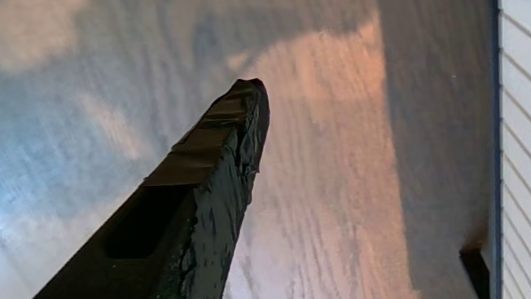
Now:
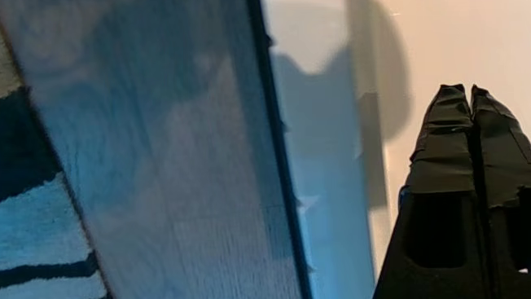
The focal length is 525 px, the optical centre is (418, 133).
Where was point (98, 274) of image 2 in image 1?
out of view
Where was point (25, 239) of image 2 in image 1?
out of view
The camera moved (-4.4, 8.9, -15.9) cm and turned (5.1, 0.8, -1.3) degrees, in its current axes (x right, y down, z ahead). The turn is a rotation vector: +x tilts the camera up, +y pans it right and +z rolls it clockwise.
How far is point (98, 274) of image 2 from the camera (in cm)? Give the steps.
Match in image 1: out of view, so can't triangulate
Depth ≈ 56.8 cm
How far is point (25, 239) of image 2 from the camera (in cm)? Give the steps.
Match in image 1: out of view, so can't triangulate
Depth ≈ 53.2 cm
